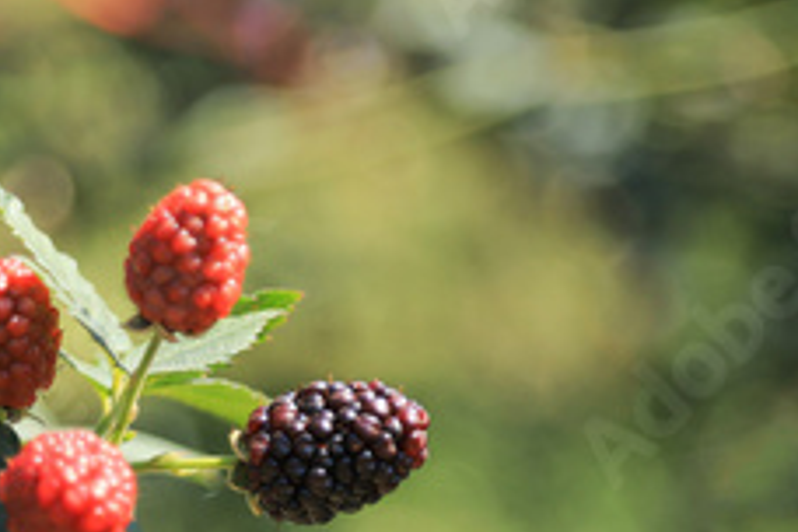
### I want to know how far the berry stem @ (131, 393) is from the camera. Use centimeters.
26.9 centimeters

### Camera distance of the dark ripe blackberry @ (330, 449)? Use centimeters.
26.0 centimeters

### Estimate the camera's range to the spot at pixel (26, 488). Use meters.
0.250 meters

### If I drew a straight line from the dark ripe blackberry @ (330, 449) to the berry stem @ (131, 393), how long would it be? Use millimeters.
27 millimeters

